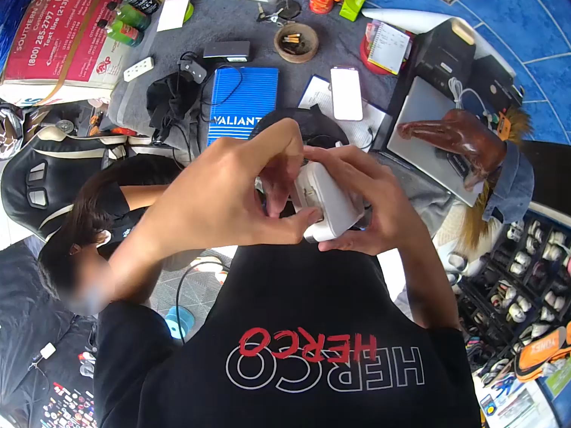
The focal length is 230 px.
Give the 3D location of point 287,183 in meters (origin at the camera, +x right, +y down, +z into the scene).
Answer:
(0.001, -0.026, 0.200)

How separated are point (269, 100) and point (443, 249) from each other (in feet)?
5.069

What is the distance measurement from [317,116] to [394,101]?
0.217 meters

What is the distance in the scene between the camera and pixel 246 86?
0.530 meters

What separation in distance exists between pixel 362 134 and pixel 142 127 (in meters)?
0.663

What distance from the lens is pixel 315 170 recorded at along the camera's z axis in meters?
0.187

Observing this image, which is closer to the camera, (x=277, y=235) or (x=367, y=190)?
(x=277, y=235)

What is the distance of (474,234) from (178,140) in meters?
0.949

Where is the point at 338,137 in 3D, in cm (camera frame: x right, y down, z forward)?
(13.9, -19.7, 57.0)

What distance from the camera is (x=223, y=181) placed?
151mm

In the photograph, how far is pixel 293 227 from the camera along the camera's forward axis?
0.169 m

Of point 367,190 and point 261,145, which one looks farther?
point 367,190

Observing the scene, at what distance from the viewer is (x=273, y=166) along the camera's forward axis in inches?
7.91

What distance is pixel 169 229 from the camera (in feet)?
0.538

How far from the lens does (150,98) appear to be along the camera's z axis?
526 millimetres

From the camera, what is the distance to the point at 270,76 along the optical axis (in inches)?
20.52

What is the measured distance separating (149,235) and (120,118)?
701mm

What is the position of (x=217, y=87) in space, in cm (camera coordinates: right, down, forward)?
(-17.8, -33.6, 53.5)

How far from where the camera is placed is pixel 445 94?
438 millimetres

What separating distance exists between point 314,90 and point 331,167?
0.456 m
